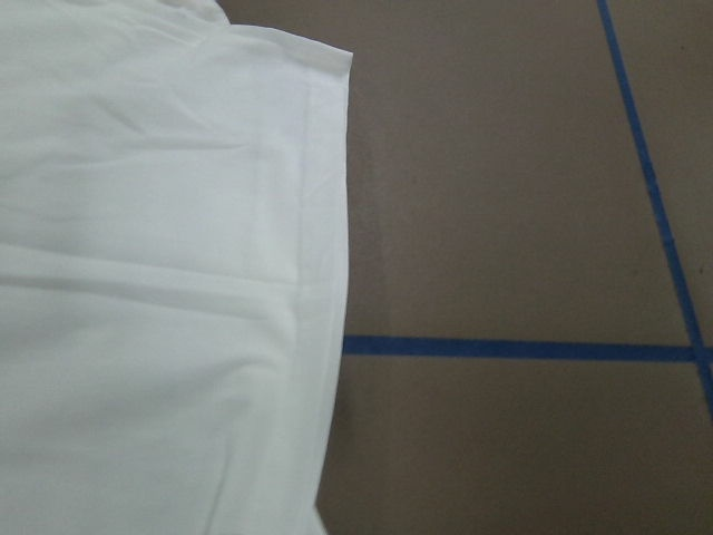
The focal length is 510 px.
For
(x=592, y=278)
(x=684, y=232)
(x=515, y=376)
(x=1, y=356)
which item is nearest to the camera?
(x=1, y=356)

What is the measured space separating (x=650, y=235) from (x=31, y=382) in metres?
0.355

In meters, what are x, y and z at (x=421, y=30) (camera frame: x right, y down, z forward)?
(0.043, -0.159, 0.349)

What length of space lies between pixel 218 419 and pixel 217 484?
25 mm

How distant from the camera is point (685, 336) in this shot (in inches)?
12.39

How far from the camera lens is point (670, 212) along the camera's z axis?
351 mm

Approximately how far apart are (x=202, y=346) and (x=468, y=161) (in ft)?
0.629

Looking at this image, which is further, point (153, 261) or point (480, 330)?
point (480, 330)

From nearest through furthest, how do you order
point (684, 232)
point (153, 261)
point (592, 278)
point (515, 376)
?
point (153, 261) → point (515, 376) → point (592, 278) → point (684, 232)

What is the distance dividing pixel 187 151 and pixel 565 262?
0.224m

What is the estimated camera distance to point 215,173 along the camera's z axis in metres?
0.266

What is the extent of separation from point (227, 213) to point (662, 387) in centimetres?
26.1

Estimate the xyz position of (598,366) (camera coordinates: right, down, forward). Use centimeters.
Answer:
(13.5, 5.6, 28.9)

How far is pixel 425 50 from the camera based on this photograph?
0.343 m

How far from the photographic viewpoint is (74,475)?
0.648ft

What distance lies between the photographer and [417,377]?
25.4cm

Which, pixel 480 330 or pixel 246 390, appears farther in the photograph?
pixel 480 330

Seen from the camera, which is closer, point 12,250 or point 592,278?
point 12,250

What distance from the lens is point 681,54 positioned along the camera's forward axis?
16.79 inches

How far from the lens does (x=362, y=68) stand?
32.1cm

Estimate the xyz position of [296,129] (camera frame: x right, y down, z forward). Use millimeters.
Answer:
(-34, -76, 289)

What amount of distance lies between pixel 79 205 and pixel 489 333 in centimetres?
21.2

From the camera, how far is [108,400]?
21.0 cm
